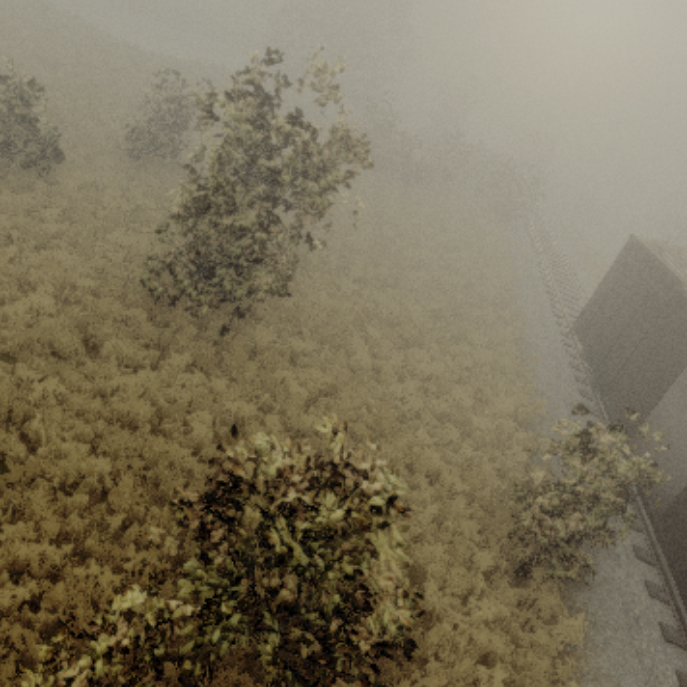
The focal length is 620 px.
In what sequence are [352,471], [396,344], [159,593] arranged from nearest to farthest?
1. [352,471]
2. [159,593]
3. [396,344]

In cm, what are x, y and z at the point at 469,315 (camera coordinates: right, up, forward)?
(469, 109, 2320)

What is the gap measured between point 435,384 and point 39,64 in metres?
26.6

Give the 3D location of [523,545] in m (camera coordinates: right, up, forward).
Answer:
(3.39, -3.79, 11.94)

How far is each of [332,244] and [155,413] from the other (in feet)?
43.8

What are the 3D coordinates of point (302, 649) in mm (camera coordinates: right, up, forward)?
(-493, -3530, 7282)

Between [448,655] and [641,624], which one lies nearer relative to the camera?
[448,655]

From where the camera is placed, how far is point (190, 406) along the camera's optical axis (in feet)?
42.0

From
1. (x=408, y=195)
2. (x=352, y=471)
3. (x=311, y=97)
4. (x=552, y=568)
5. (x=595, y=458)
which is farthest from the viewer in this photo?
(x=311, y=97)

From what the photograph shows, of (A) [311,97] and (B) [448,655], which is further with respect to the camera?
(A) [311,97]

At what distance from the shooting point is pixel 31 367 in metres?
11.5

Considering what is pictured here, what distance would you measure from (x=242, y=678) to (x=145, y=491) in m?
3.72

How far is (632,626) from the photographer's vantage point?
11.7m

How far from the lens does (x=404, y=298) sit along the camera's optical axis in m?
22.5

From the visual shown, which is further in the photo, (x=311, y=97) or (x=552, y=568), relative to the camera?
(x=311, y=97)

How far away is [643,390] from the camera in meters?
15.3

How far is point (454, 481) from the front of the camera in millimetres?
13251

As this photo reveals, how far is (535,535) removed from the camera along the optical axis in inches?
483

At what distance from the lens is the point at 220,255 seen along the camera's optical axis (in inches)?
547
